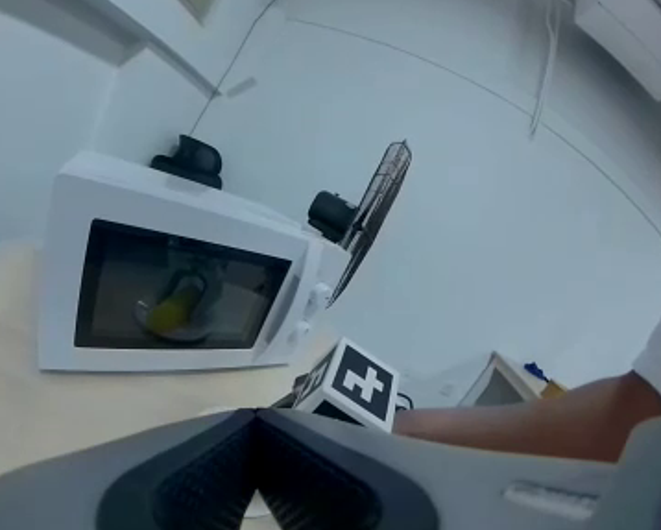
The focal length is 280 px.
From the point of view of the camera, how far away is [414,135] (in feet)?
5.097

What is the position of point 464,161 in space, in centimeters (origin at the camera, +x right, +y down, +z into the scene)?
(78.4, -58.2, 157.6)

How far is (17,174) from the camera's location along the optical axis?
0.566 metres

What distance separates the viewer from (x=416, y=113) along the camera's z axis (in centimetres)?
153.3

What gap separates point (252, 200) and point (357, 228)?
0.741m

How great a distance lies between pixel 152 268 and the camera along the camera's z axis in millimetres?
266

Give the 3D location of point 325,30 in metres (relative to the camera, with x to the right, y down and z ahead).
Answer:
(0.055, -1.417, 1.450)

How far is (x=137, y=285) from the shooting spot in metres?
0.262

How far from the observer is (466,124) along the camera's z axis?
154.3 centimetres

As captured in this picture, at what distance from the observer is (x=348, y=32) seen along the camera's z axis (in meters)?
1.454

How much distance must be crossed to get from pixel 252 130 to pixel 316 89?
449 millimetres

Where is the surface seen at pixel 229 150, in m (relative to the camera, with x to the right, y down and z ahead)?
(-0.581, -0.710, 1.553)

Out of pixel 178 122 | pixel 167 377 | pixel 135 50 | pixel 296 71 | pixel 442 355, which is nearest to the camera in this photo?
pixel 167 377

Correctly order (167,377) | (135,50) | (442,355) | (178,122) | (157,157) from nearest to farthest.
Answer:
(167,377) → (135,50) → (157,157) → (178,122) → (442,355)

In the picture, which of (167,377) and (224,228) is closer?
(224,228)

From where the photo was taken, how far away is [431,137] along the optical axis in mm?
1555

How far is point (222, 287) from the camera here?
34.6 centimetres

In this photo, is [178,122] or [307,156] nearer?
[178,122]

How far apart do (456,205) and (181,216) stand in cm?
164.1

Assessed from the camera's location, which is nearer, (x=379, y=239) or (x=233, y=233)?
(x=233, y=233)

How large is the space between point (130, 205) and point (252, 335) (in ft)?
0.894

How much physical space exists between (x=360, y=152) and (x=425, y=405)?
169.1 cm

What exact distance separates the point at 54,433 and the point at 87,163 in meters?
0.317
